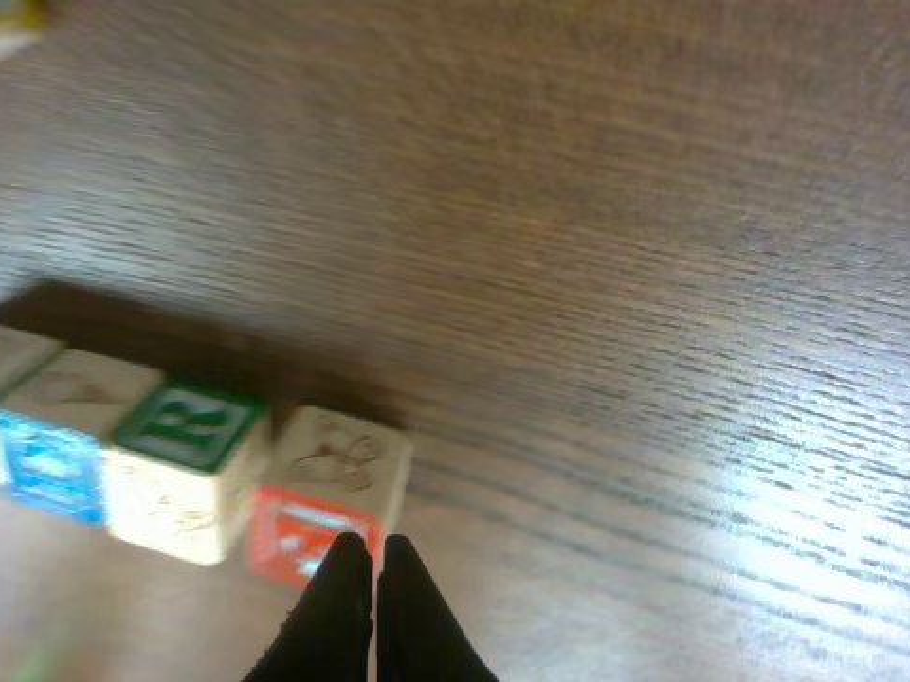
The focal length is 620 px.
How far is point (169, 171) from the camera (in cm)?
13.2
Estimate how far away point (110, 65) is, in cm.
12.4
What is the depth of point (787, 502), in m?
0.134
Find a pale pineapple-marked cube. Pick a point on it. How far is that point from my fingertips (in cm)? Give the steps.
Where the fingertips would meet: at (368, 564), depth: about 9.5 cm
Pale pineapple-marked cube: at (188, 455), depth: about 13.6 cm
Ahead = object depth - fingertip depth = 13.6 - 9.5 = 4.1 cm
Right of the fingertips: about -4.0 cm
Down from the fingertips: about -0.9 cm
Straight-line distance = sqrt(ahead^2 + right^2 + down^2) = sqrt(4.1^2 + (-4.0)^2 + (-0.9)^2) = 5.8 cm
